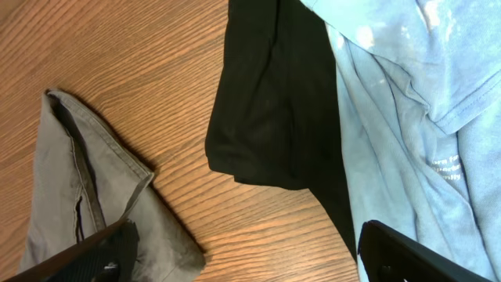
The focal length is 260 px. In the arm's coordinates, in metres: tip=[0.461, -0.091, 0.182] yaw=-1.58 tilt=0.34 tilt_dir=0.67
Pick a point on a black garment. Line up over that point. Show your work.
Black garment: at (274, 139)
Going straight down, the gripper lands at: (285, 147)
Gap right in the image: about -0.011 m
Gap up in the image: about 0.008 m
Image right, in the arm's axes = (cos(yaw), sin(yaw)) = (cos(-1.58), sin(-1.58)) = (-0.009, -1.000)
Image up, in the arm's axes = (-sin(yaw), cos(yaw)) = (1.000, -0.009)
Move = gap right * image right + gap up * image up = -0.011 * (-0.009, -1.000) + 0.008 * (1.000, -0.009) = (0.008, 0.011) m
Goal = tip + move = (0.461, -0.091) + (0.008, 0.011) = (0.469, -0.080) m
Length of the move = sqrt(0.008^2 + 0.011^2) = 0.014 m
Lined up to begin with (within 0.02 m)? 0.014 < 0.02, so yes
